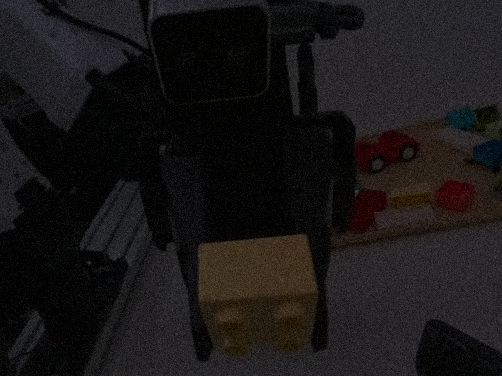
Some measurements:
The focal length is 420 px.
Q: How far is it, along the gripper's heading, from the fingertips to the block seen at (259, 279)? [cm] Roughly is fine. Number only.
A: 2
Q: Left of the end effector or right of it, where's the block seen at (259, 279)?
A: right
